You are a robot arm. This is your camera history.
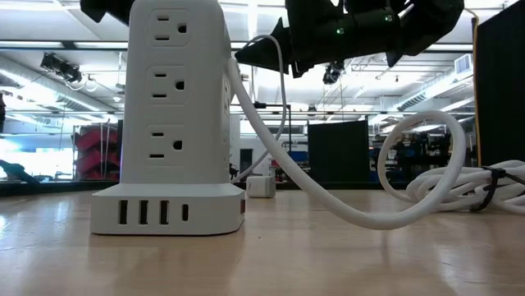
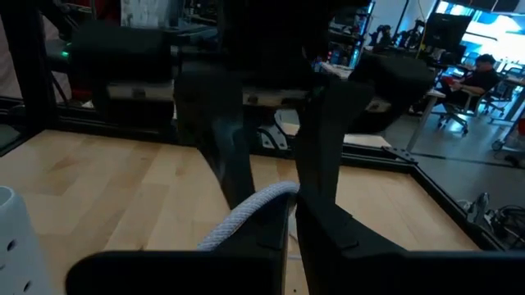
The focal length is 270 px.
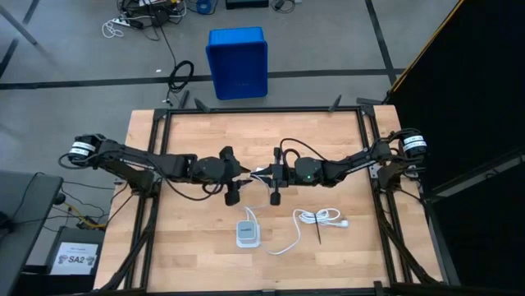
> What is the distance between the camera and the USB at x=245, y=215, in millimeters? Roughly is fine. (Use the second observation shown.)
76 millimetres
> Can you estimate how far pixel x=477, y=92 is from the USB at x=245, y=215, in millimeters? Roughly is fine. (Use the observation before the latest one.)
4823 millimetres
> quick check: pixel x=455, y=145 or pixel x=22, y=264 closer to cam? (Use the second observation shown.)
pixel x=22, y=264
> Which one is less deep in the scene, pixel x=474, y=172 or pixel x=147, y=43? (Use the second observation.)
pixel x=147, y=43
